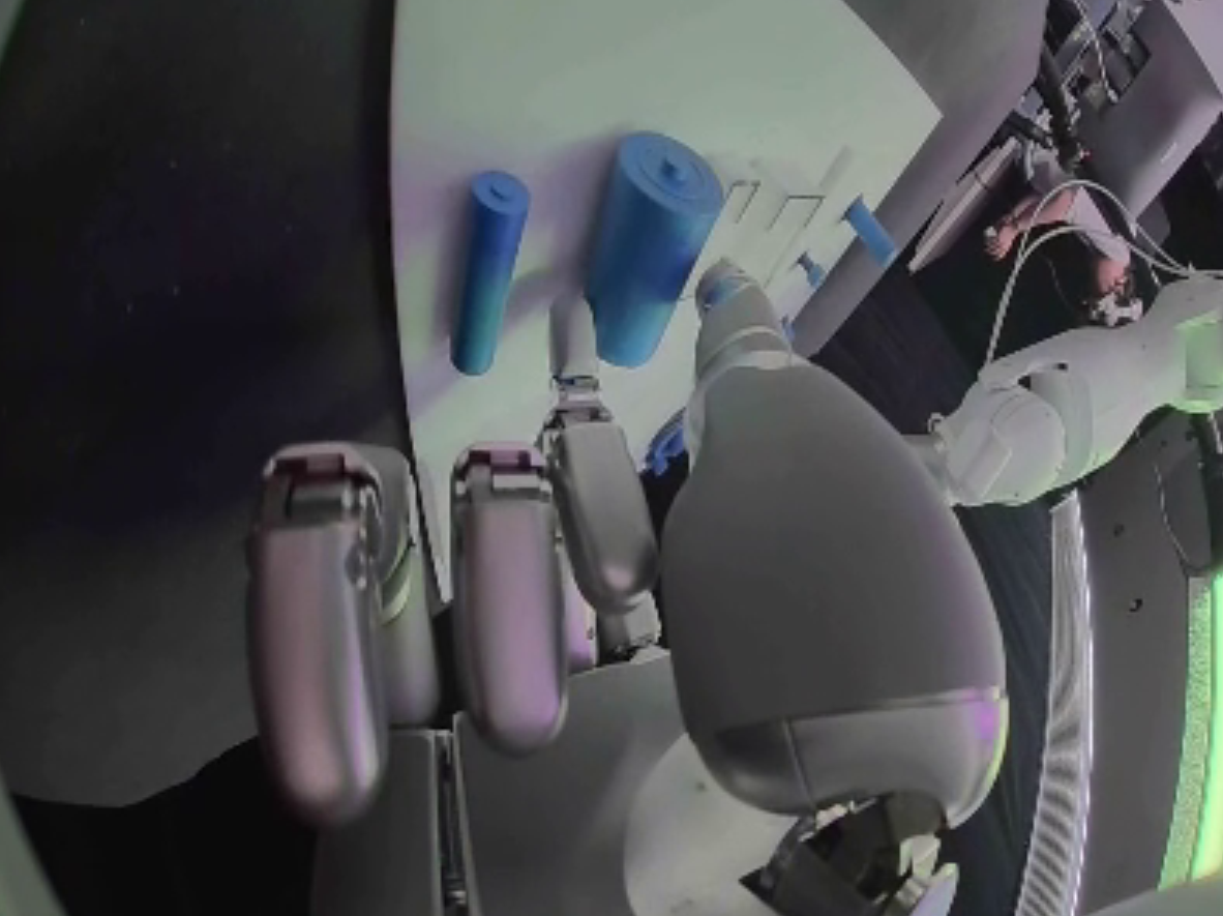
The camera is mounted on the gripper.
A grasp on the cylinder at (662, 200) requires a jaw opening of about 1 inch.
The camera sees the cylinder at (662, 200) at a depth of 4 inches.
